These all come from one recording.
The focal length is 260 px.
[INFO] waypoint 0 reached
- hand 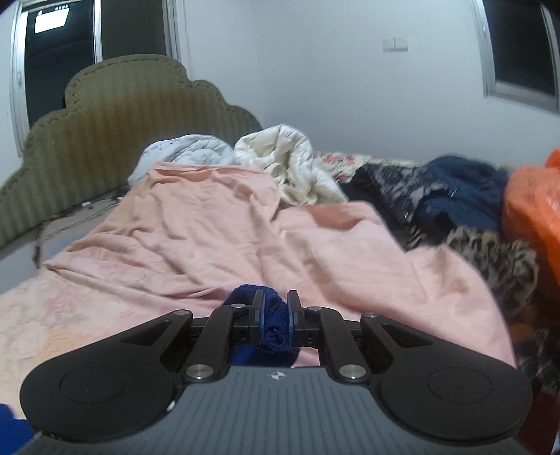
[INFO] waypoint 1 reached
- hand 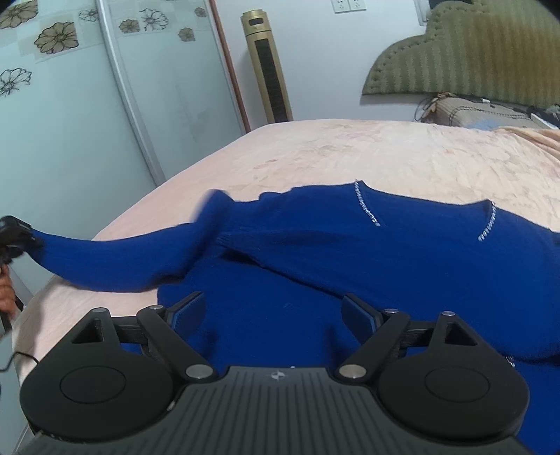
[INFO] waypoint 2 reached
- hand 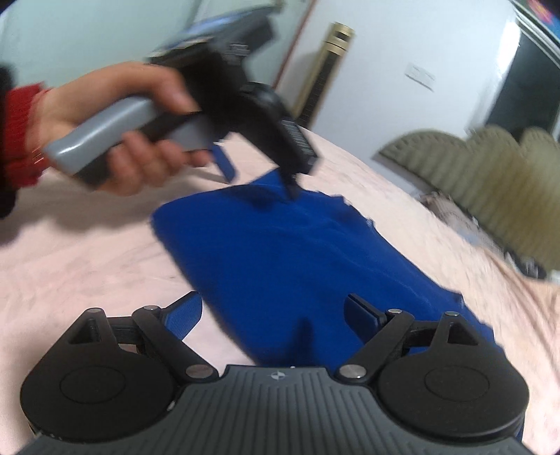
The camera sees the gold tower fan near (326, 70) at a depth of 107.9 cm.
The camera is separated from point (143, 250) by 18.7 cm.
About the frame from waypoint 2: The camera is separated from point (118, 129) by 13.7 cm.
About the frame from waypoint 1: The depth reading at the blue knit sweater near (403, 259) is 23.3 cm.
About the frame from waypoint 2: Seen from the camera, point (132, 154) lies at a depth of 15.0 cm.
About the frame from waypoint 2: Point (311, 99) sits 116.9 cm from the camera.
